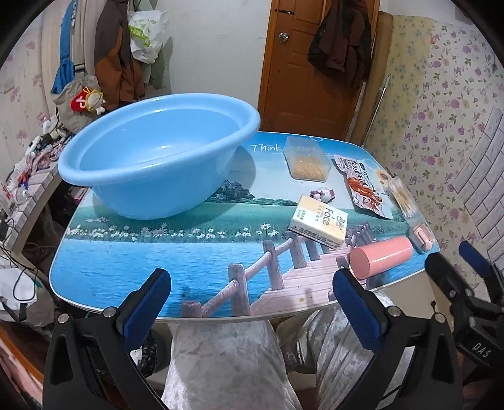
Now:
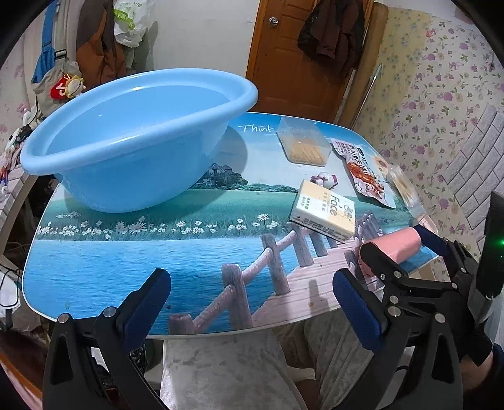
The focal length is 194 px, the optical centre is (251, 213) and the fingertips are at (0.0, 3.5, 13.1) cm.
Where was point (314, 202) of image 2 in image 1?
[308, 213]
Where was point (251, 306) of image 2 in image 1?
[250, 298]
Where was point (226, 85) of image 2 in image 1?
[236, 112]
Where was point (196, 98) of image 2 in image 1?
[210, 124]
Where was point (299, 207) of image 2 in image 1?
[295, 218]
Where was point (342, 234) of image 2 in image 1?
[334, 242]
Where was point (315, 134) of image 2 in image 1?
[317, 152]
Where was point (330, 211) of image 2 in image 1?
[323, 222]
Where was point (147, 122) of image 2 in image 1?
[167, 143]
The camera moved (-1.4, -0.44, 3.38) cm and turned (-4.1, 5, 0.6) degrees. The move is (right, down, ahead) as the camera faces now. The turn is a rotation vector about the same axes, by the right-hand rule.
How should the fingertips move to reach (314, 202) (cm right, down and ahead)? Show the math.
In image 1: (308, 213)
Lens distortion: small
Corrected for the turn = (308, 213) rotated by (4.1, -5, -0.6) degrees = (290, 199)
Parallax in x = 290 − 314 = -24 px
Pixels from centre = 290 − 251 = 39 px
Depth = (focal length × move right − pixels from centre × move ahead) / parallax = (194 × (-1.4) − 39 × 3.38) / (-24) = (-271.6 − 131.82) / (-24) = -403.42 / (-24) = 16.8 cm
Right of the camera ≈ 5.7 cm
Down from the camera ≈ -1.1 cm
From the fingertips = (right, down, depth) − fingertips = (5.7, -1.1, 16.8) − (0.0, 3.5, 13.1) = (5.7, -4.6, 3.7) cm
Is that point where the fingertips would close? no
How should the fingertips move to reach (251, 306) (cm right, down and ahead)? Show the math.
In image 1: (250, 298)
Lens distortion: small
Corrected for the turn = (250, 298) rotated by (4.1, -5, -0.6) degrees = (234, 282)
Parallax in y = 282 − 306 = -24 px
Pixels from centre = 282 − 213 = 69 px
Depth = (focal length × move down − pixels from centre × move ahead) / parallax = (194 × (-0.44) − 69 × 3.38) / (-24) = (-85.36 − 233.22) / (-24) = -318.58 / (-24) = 13.3 cm
Right of the camera ≈ 0.0 cm
Down from the camera ≈ 7.0 cm
From the fingertips = (right, down, depth) − fingertips = (0.0, 7.0, 13.3) − (0.0, 3.5, 13.1) = (0.0, 3.5, 0.2) cm
Is that point where the fingertips would close? no
